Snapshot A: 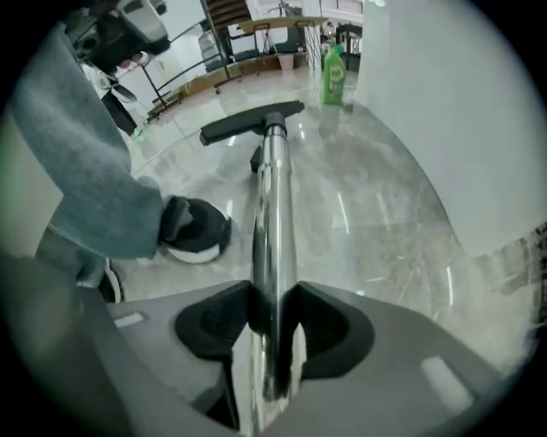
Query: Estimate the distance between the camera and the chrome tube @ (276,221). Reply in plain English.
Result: The range from the camera to the chrome tube @ (276,221) is 0.111 metres.
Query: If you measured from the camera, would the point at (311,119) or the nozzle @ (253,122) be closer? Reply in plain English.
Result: In the depth comparison of the point at (311,119) and the nozzle @ (253,122), the closer one is the nozzle @ (253,122).
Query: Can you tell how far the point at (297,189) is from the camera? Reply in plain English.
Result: The camera is separated from the point at (297,189) by 0.224 metres.
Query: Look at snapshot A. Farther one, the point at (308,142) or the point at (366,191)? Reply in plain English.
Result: Between the point at (366,191) and the point at (308,142), the one that lies farther from the camera is the point at (308,142).
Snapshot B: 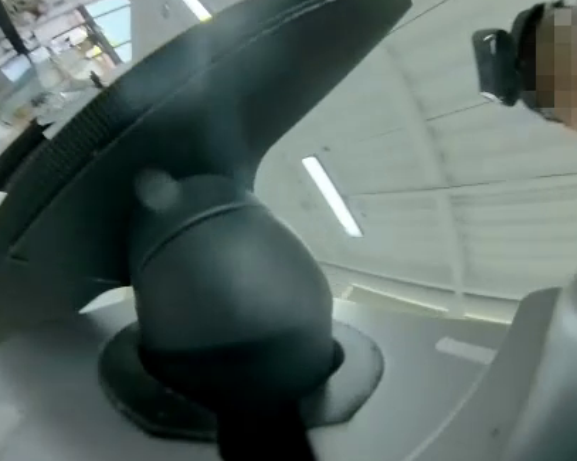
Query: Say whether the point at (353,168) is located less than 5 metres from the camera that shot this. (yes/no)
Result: yes
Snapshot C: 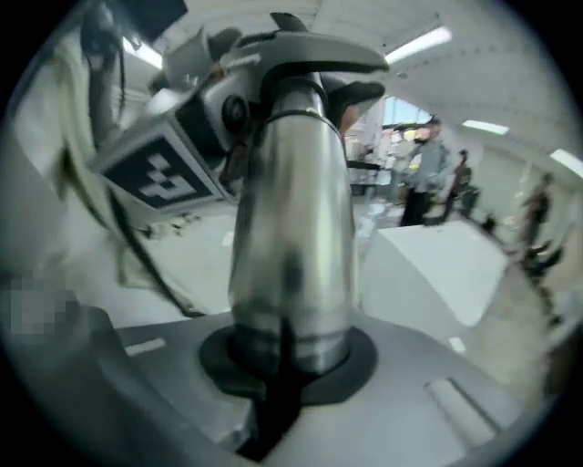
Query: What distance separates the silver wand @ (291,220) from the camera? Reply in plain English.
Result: The z-distance from the camera to the silver wand @ (291,220) is 0.058 metres.
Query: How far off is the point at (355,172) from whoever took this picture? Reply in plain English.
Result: The z-distance from the camera to the point at (355,172) is 2.768 metres.
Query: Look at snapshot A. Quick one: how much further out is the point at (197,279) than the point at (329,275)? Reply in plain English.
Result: The camera's distance to the point at (197,279) is greater than its distance to the point at (329,275) by 0.025 metres.
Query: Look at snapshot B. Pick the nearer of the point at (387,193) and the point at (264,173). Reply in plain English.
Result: Looking at the point at (387,193) and the point at (264,173), the camera sits closer to the point at (387,193).
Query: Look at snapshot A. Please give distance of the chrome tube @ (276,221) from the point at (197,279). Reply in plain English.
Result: Going straight from the chrome tube @ (276,221) to the point at (197,279) covers 0.175 metres.
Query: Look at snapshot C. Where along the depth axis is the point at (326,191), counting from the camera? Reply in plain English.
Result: Looking through the camera, the point at (326,191) is about 0.063 metres away.
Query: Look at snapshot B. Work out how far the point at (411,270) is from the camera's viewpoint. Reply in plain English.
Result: The camera's distance to the point at (411,270) comes out to 2.773 metres.
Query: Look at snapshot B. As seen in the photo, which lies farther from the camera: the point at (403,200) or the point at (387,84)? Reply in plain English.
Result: Ranking the point at (403,200) and the point at (387,84) by depth, the farther comes out as the point at (403,200).
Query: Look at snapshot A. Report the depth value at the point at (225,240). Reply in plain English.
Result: The estimated depth of the point at (225,240) from the camera is 0.190 metres.
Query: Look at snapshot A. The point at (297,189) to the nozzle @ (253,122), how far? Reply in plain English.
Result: The direct distance between the point at (297,189) and the nozzle @ (253,122) works out to 0.156 metres.
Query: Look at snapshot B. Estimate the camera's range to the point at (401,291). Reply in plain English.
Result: The point at (401,291) is at a depth of 2.921 metres.
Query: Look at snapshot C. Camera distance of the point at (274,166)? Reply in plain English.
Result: The range from the camera to the point at (274,166) is 0.064 metres.
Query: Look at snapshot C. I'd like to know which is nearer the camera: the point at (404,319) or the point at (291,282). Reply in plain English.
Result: Depth-wise, of the point at (404,319) and the point at (291,282), the nearer is the point at (291,282).
